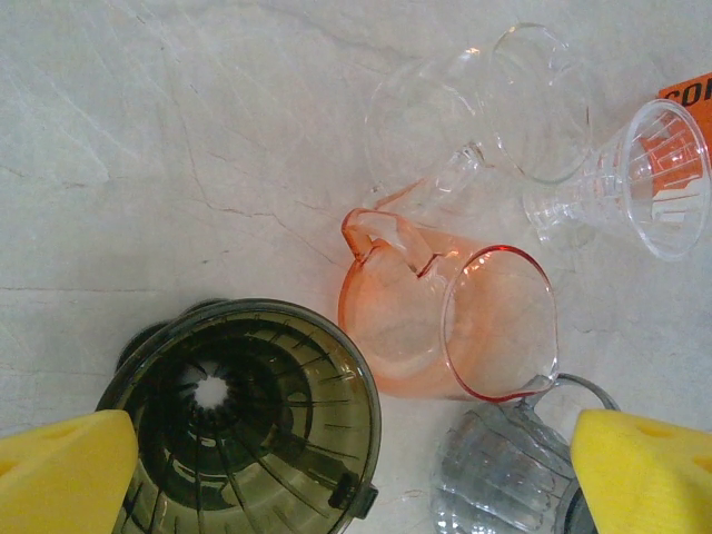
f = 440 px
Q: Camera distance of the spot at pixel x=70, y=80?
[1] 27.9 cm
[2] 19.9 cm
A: 2
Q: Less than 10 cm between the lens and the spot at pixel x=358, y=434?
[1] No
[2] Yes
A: 1
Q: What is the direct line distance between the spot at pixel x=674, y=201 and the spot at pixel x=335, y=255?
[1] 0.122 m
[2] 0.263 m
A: 2
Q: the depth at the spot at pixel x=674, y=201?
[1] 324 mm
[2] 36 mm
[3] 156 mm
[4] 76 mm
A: 1
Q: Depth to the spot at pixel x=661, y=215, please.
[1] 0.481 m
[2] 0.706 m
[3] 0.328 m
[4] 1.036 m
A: 3
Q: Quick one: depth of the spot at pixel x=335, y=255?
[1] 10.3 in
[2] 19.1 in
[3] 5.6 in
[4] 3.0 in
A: 1
